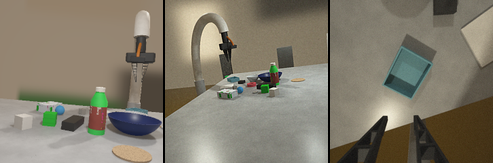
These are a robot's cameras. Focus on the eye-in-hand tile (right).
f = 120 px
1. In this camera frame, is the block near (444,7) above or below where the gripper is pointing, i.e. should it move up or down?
up
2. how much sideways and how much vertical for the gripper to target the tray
right: 0.2cm and up: 0.5cm
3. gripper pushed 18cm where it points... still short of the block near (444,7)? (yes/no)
no
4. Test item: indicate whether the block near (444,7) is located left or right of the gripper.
right
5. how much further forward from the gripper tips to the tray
approx. 16.2cm
